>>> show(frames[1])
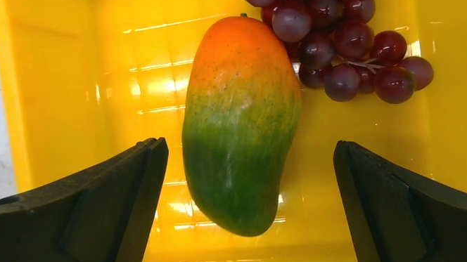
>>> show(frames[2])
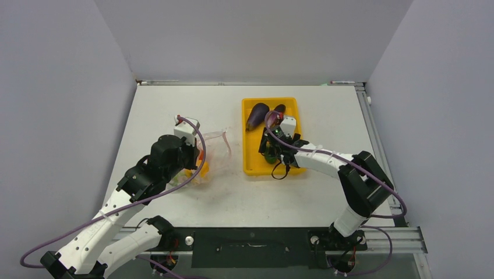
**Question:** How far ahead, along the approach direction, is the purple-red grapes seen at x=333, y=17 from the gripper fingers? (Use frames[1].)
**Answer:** 53 millimetres.

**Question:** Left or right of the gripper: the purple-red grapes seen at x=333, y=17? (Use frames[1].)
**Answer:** Right.

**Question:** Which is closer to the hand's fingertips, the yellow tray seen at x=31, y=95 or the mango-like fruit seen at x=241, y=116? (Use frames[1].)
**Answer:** The mango-like fruit.

